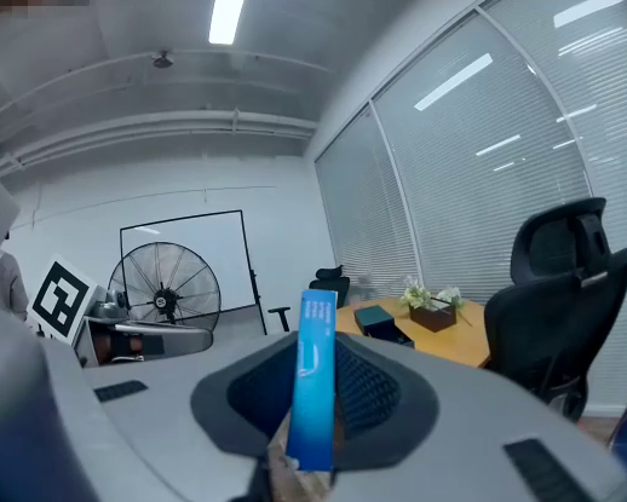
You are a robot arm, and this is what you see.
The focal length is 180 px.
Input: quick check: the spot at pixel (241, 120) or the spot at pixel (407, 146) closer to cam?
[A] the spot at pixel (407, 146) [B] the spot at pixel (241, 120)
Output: A
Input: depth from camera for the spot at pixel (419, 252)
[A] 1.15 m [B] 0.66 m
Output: A
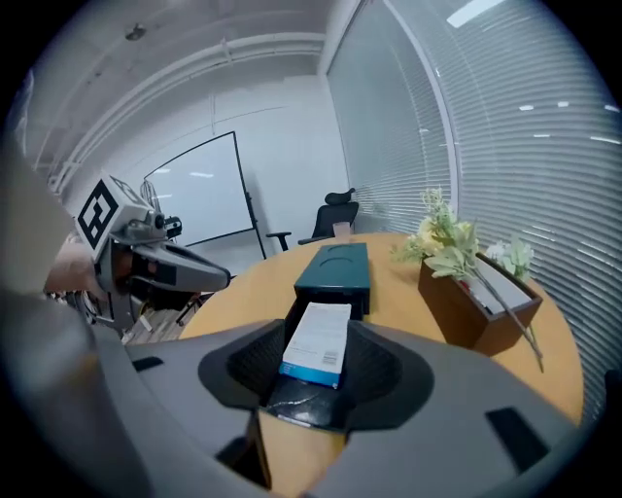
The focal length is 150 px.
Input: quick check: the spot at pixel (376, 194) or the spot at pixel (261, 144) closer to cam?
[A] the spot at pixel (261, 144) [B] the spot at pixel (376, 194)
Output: B
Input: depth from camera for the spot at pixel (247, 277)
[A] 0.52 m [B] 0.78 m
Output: A
